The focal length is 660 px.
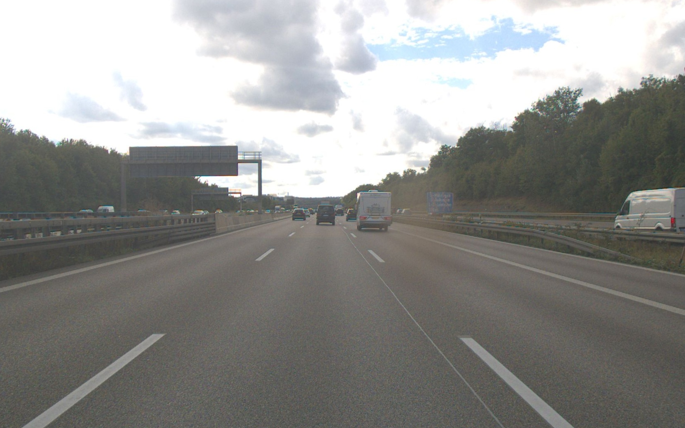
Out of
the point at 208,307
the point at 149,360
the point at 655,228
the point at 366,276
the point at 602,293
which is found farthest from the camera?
the point at 655,228

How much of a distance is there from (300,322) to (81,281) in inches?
258

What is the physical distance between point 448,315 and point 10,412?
633 centimetres

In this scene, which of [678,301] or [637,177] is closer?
[678,301]

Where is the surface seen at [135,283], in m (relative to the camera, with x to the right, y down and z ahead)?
(-4.22, 1.35, 13.54)

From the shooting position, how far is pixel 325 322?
917 centimetres

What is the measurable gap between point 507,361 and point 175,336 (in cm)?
387

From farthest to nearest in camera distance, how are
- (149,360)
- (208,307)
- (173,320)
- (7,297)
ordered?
(7,297)
(208,307)
(173,320)
(149,360)

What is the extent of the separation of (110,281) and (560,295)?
29.8ft

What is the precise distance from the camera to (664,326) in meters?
8.97

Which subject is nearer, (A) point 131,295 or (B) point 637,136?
(A) point 131,295

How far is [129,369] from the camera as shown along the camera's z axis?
6349 mm

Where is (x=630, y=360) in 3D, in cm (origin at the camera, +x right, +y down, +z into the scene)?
(301, 146, 695)

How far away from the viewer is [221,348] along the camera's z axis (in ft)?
24.0

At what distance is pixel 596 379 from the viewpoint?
6.07m

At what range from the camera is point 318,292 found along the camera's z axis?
12.3 metres

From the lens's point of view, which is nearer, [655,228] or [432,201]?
[655,228]

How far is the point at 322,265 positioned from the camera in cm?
1841

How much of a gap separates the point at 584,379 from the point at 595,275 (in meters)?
10.9

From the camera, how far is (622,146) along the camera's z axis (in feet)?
230

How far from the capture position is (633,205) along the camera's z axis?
3477cm

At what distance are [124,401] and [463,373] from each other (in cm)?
305

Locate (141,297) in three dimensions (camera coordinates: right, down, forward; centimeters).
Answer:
(-348, 137, 1153)
